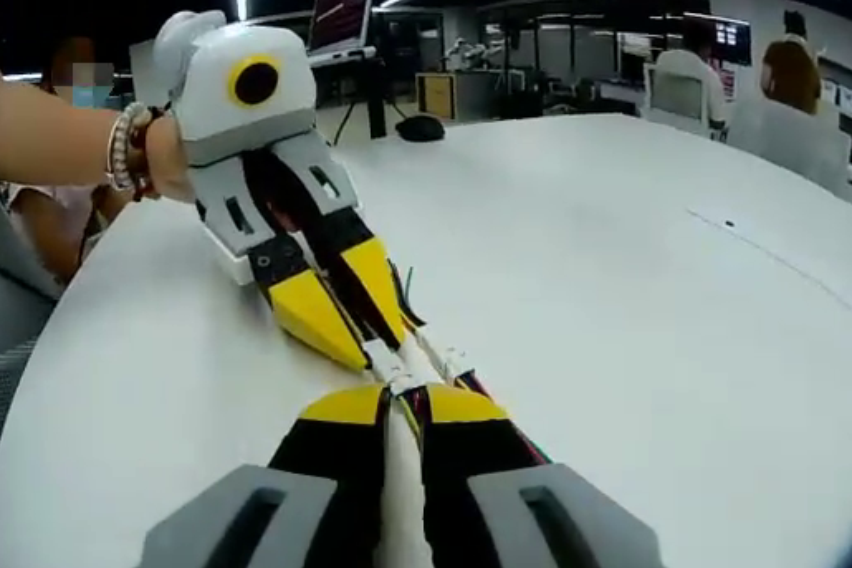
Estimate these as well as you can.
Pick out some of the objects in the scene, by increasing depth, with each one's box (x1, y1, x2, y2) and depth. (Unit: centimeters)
beaded bracelet: [106, 103, 147, 190]; 17.7 cm
beaded bracelet: [127, 106, 164, 202]; 18.5 cm
black computer mouse: [395, 114, 445, 142]; 53.1 cm
black monitor: [619, 50, 649, 84]; 359.7 cm

